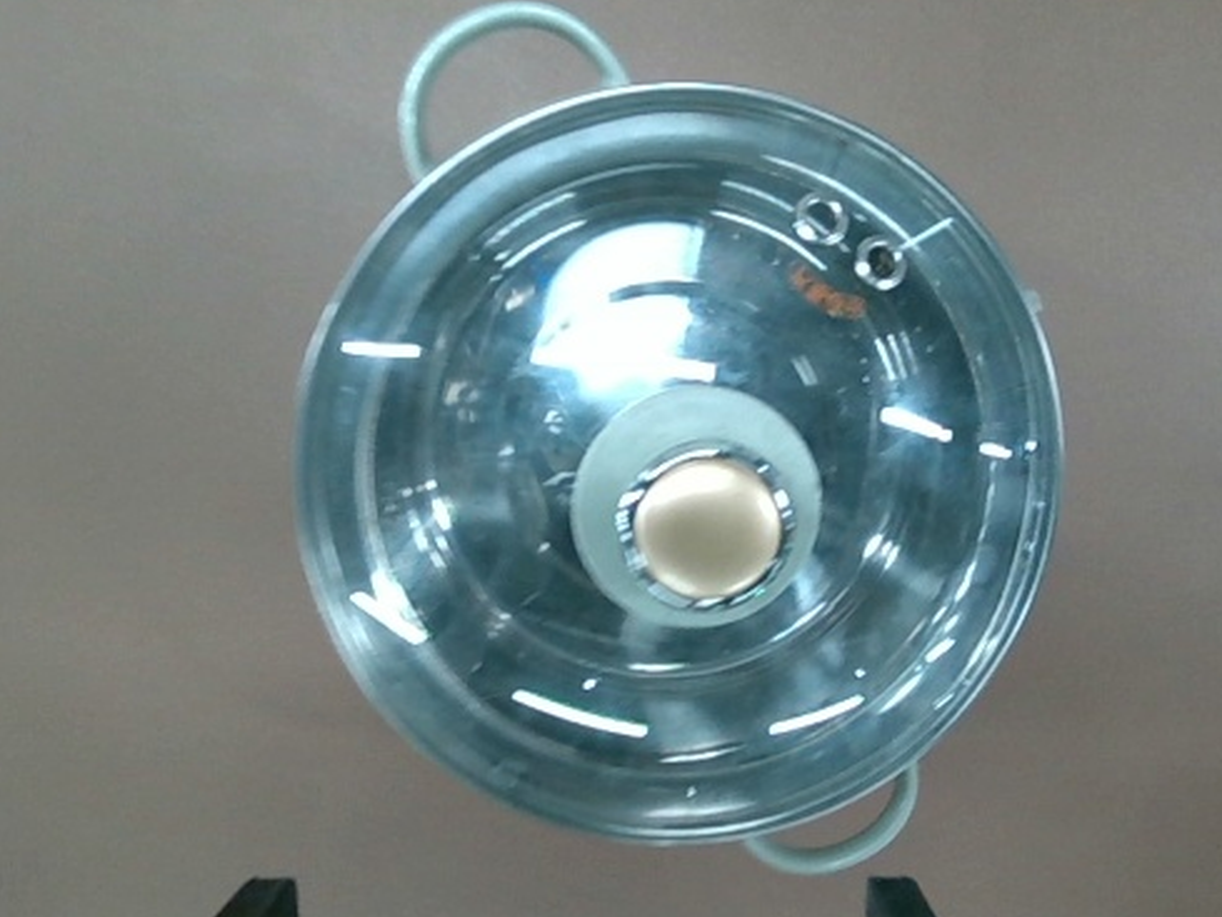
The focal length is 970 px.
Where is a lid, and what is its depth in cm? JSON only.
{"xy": [678, 411], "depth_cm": 26.5}
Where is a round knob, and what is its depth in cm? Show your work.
Position in the image: (705, 523)
Edge pixels: (658, 580), (761, 477)
Size in the image = √((761 - 658)² + (580 - 477)²) = 146 px
Actual size ≈ 3.7 cm
Distance = focal length · actual size / size in the image = 970 · 3.7 / 146 = 24.6 cm
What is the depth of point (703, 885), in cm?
48.5
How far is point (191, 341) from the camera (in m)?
0.411
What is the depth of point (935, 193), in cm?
28.7
